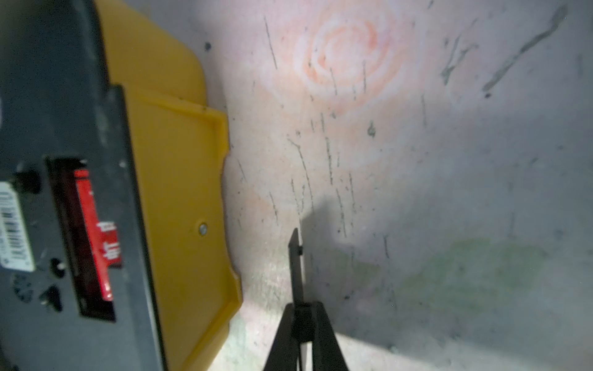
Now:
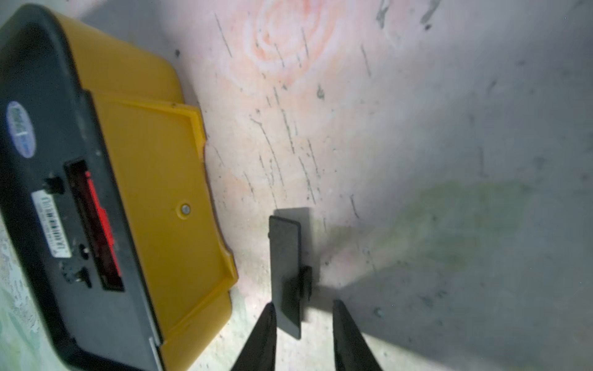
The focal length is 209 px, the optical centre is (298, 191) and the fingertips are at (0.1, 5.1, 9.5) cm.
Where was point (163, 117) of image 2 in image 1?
[188, 120]
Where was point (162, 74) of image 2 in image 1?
[190, 68]
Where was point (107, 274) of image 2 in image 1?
[87, 297]
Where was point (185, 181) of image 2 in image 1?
[207, 197]
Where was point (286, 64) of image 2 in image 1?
[340, 93]
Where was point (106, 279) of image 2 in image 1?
[85, 302]
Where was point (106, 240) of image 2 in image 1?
[91, 255]
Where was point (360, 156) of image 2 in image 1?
[401, 200]
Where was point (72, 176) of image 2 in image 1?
[56, 174]
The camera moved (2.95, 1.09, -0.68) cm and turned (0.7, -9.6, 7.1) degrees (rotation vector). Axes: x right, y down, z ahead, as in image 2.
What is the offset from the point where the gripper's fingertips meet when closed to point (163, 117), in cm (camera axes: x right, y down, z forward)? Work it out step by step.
In image 1: (188, 120)
Lens distortion: small
With the camera's turn undone = (188, 120) rotated by (-0.7, 9.6, -7.1) degrees = (223, 139)
Parallax in x = 223 - 163 = 60 px
Pixels from centre = 223 - 298 = -75 px
Depth = (focal length × move right - pixels from centre × move ahead) / parallax = (209 × 2.95 - (-75) × (-0.68)) / 60 = (616.55 - 51) / 60 = 565.55 / 60 = 9.4 cm
Right of the camera ≈ -6.2 cm
Down from the camera ≈ -3.1 cm
From the fingertips = (right, down, depth) - fingertips = (-6.2, -3.1, 9.4) - (0.1, 5.1, 9.5) = (-6.3, -8.2, -0.1) cm
Between the fingers? no
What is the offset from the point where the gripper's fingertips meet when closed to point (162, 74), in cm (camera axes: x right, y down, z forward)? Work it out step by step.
In image 1: (190, 68)
Lens distortion: small
With the camera's turn undone = (190, 68) rotated by (-0.7, 9.6, -7.1) degrees = (219, 91)
Parallax in x = 219 - 162 = 57 px
Pixels from centre = 219 - 298 = -79 px
Depth = (focal length × move right - pixels from centre × move ahead) / parallax = (209 × 2.95 - (-79) × (-0.68)) / 57 = (616.55 - 53.72) / 57 = 562.83 / 57 = 9.9 cm
Right of the camera ≈ -6.5 cm
Down from the camera ≈ -5.2 cm
From the fingertips = (right, down, depth) - fingertips = (-6.5, -5.2, 9.9) - (0.1, 5.1, 9.5) = (-6.6, -10.3, 0.4) cm
Between the fingers? no
